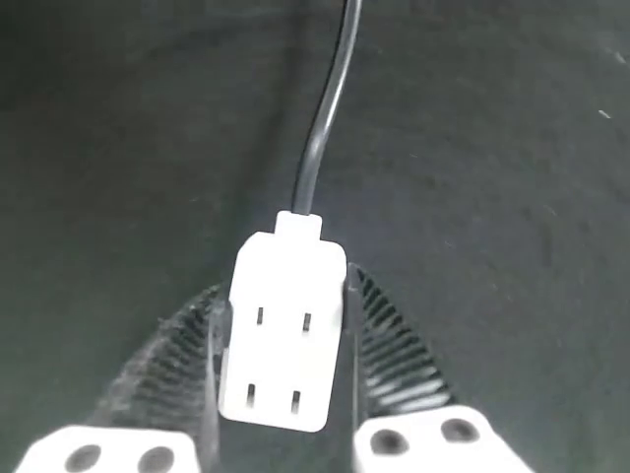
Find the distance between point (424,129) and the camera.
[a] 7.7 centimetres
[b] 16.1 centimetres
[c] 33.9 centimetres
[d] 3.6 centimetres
[b]
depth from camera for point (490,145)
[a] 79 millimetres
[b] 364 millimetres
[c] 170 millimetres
[c]
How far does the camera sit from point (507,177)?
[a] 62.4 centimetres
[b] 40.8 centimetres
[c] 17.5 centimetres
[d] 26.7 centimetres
[c]
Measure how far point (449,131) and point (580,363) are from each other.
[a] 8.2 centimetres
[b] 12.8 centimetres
[b]
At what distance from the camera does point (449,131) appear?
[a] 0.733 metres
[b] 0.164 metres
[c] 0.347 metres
[b]
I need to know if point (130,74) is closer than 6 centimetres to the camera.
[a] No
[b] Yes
[a]
